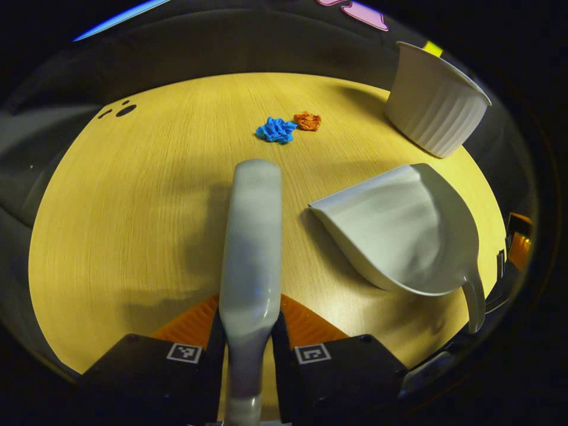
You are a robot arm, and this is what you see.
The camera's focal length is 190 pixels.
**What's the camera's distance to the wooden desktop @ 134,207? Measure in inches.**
6.4 inches

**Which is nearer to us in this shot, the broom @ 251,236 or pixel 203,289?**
the broom @ 251,236

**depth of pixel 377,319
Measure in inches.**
5.7 inches

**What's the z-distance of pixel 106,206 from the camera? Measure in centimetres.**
15.7 centimetres

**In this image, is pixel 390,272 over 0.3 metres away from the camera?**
no

